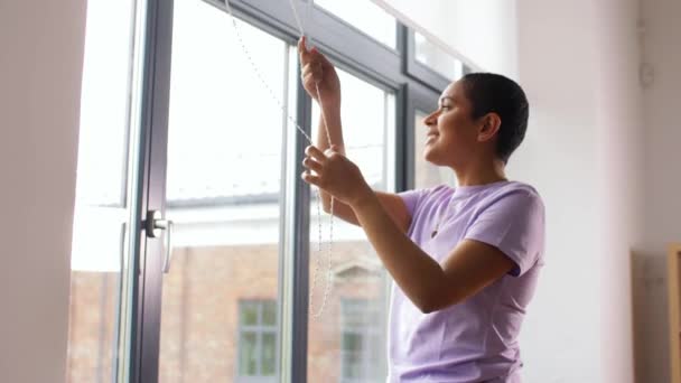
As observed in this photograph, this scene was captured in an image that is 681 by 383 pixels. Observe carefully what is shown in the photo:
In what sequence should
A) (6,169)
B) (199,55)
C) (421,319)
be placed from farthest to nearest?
(199,55) > (421,319) > (6,169)

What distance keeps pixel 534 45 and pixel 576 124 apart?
0.34 meters

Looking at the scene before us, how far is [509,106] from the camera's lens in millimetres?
1511

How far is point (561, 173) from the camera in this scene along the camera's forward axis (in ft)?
9.86

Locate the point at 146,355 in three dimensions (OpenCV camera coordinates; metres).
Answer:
(-0.37, 0.32, 1.59)

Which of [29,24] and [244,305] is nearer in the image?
[29,24]

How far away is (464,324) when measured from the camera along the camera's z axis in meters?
1.32

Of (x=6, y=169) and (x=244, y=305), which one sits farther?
(x=244, y=305)

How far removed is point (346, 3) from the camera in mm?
2385

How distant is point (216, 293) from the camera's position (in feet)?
10.8

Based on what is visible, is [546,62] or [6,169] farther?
[546,62]

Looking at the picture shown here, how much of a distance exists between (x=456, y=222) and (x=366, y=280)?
1393 millimetres

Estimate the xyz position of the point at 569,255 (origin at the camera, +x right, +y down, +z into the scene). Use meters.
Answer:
(0.82, 0.23, 2.95)

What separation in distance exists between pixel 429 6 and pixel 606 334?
4.42 feet

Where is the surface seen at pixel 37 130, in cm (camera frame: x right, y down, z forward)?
(-39, -8, 105)

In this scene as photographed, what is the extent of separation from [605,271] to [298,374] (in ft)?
4.52

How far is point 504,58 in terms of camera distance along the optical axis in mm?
3102

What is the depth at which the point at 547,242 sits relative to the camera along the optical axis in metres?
3.02

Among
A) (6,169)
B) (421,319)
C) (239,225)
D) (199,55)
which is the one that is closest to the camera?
(6,169)

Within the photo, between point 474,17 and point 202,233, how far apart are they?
119 cm

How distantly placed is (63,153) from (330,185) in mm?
381

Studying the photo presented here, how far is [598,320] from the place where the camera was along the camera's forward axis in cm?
286

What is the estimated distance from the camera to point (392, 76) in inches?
102
